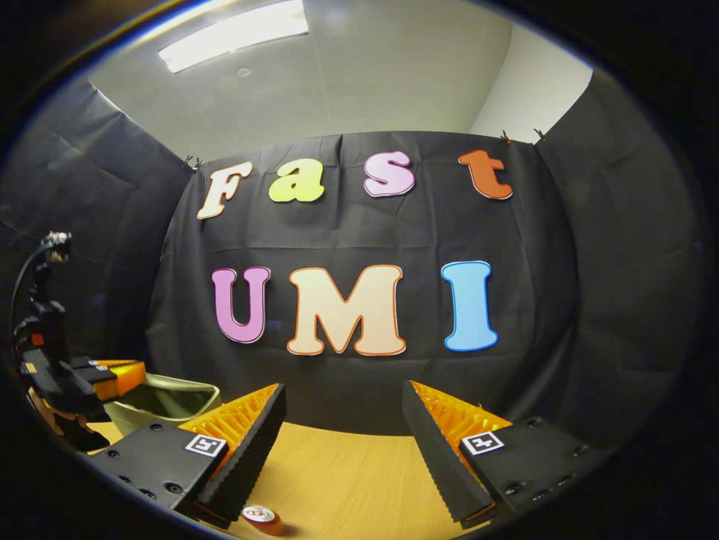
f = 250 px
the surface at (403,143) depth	36.4 inches
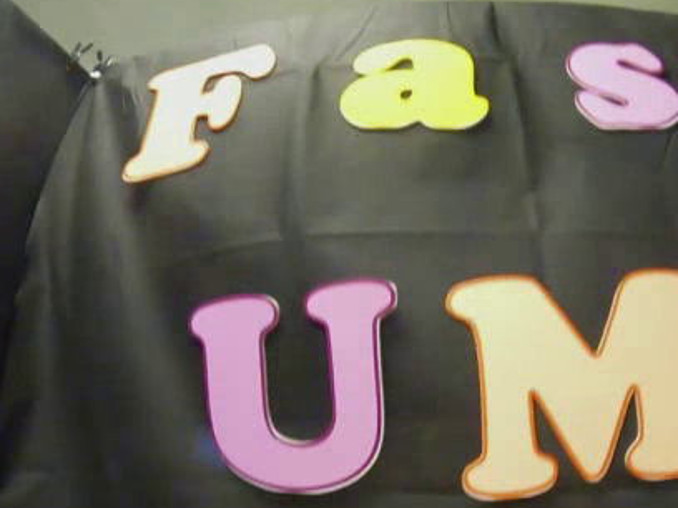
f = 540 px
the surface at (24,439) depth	28.8 inches
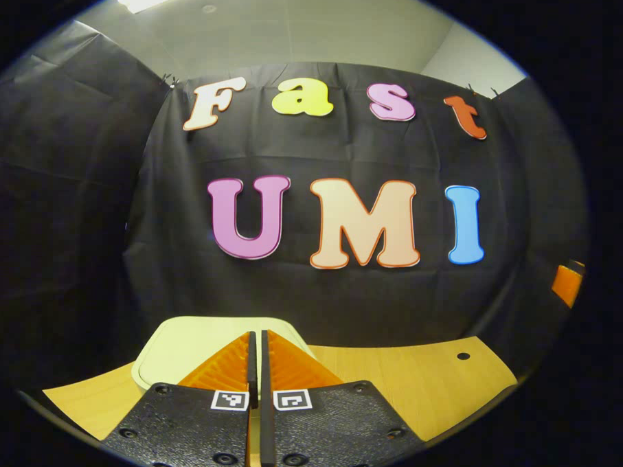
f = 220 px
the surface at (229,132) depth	27.2 inches
